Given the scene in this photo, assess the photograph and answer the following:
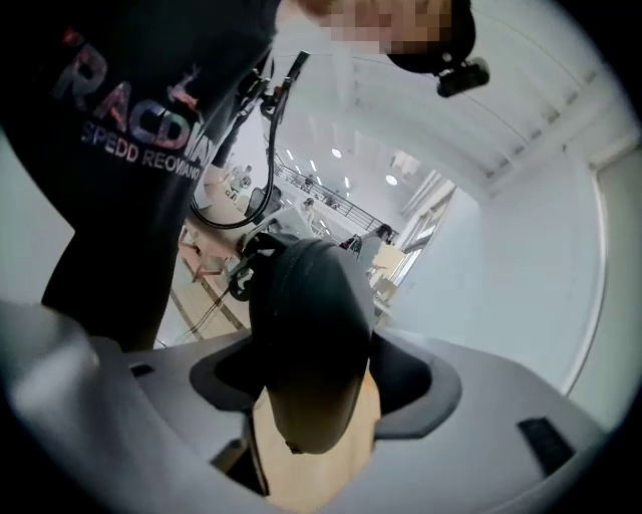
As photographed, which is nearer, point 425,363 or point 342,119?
point 425,363

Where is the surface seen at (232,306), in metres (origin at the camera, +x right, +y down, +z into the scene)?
(-0.764, 0.467, 1.164)

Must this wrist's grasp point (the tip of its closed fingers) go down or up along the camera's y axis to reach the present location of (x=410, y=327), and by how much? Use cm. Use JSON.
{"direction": "down", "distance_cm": 66.5}

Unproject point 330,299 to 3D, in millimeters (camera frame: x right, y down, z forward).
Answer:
(6, 27, 84)

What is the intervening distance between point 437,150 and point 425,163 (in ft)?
0.722

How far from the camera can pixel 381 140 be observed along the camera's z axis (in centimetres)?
156.5

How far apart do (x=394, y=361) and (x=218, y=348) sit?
0.094 metres

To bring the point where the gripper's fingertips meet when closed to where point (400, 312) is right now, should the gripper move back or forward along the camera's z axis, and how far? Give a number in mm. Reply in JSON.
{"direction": "forward", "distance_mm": 1526}

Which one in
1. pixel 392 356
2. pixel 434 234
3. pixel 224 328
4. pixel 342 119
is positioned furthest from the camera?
pixel 434 234

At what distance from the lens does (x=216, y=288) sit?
123.7cm

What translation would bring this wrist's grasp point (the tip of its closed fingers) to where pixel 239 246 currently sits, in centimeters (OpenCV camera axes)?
(-13.1, -6.4, 13.2)

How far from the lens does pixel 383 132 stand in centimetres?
151.2

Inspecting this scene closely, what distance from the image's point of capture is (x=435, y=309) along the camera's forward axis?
3.608ft

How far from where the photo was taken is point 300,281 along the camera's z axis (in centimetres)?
8.5

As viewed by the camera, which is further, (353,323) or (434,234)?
(434,234)

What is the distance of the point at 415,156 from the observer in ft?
4.757

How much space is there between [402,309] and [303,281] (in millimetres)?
1977

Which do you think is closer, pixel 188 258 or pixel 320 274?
pixel 320 274

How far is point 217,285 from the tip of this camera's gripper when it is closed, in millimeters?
1555

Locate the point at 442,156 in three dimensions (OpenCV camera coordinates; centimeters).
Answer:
(141.2, -111.7, 128.5)

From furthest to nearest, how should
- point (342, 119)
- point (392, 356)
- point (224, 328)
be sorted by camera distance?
point (342, 119) → point (224, 328) → point (392, 356)

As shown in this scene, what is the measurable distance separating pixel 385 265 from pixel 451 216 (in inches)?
60.40

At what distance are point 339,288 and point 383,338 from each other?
1.67 inches

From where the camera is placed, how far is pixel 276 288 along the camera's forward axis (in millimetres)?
84

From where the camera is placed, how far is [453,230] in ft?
5.538

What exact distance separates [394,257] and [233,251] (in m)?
3.273

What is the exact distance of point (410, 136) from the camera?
4.522 ft
